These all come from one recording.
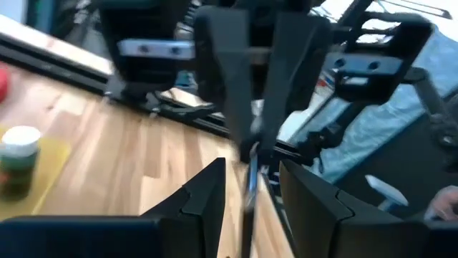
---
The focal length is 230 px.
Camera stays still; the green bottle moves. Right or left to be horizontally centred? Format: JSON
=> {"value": "right"}
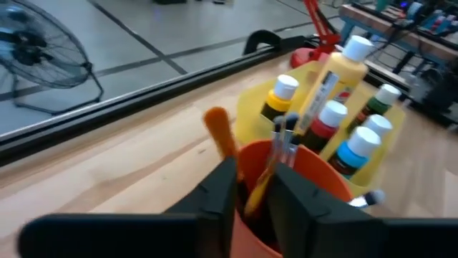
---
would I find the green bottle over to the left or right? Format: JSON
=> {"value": "right"}
